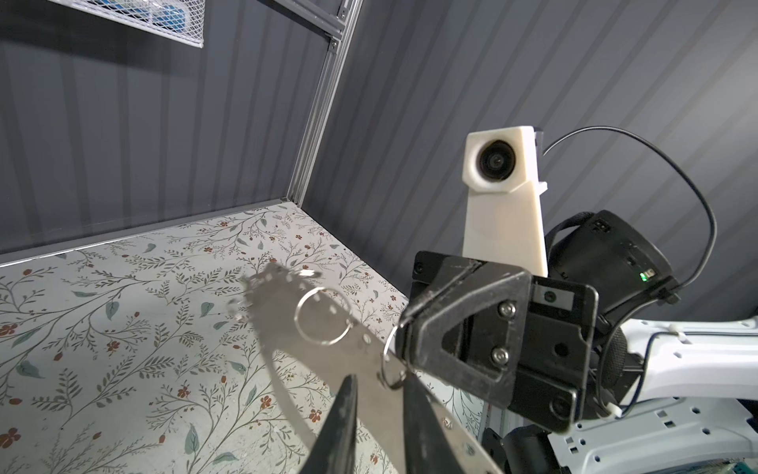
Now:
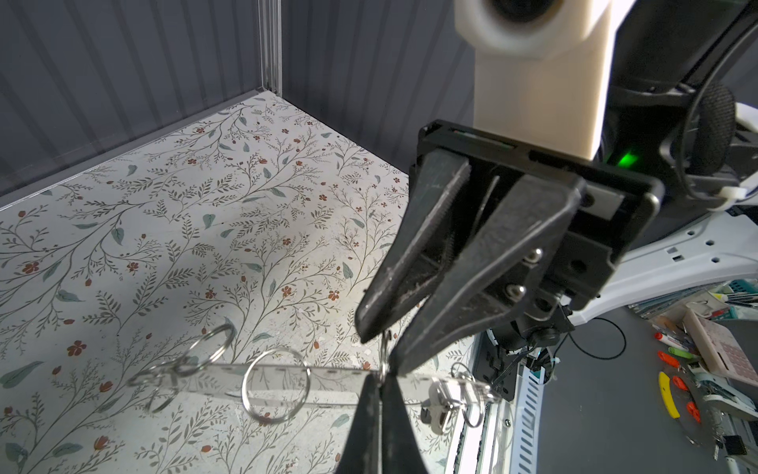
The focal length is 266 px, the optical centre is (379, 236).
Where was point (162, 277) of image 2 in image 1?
[139, 362]
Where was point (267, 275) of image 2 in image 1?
[250, 379]
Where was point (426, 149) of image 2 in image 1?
moved
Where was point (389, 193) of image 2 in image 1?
[385, 309]
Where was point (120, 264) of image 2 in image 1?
[101, 341]
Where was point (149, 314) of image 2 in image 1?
[108, 407]
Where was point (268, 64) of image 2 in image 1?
[296, 181]
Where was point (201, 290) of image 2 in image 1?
[175, 386]
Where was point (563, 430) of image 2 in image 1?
out of view
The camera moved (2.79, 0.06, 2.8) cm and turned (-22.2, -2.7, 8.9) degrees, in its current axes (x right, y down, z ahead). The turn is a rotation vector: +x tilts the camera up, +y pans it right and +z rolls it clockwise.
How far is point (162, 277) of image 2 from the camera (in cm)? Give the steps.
Match in image 1: (139, 362)
Lens distortion: small, but non-square pixels can throw off triangulation
Estimated depth ~ 38.8 cm
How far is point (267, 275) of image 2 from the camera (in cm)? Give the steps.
Match in image 1: (250, 379)
Lens distortion: small, but non-square pixels can throw off triangulation
Estimated depth ~ 43.4 cm
